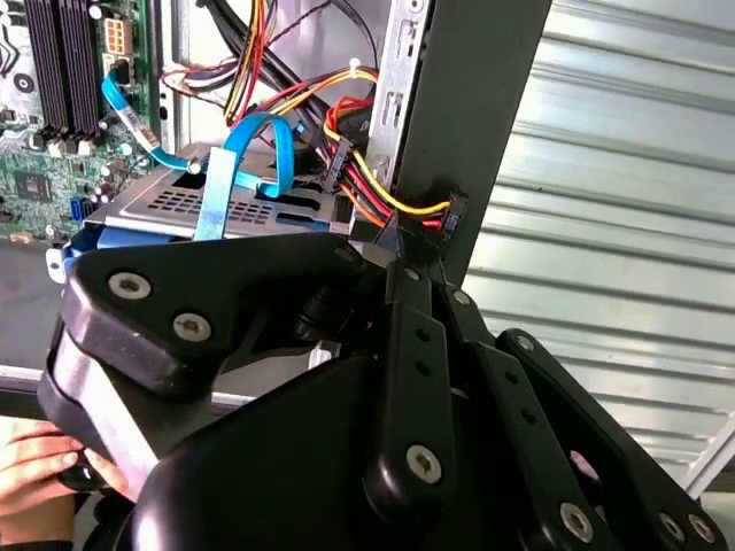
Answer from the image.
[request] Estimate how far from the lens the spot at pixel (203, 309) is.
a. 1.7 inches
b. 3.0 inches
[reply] b. 3.0 inches
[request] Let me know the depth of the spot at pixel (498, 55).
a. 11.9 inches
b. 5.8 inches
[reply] b. 5.8 inches
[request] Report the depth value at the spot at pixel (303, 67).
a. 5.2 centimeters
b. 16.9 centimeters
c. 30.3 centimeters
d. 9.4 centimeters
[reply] c. 30.3 centimeters
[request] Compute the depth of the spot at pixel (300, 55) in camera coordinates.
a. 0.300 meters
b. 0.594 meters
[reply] a. 0.300 meters
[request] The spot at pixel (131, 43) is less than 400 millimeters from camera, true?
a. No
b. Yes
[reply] b. Yes
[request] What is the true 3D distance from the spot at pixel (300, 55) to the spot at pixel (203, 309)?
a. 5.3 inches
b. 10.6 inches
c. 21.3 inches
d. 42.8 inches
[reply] b. 10.6 inches
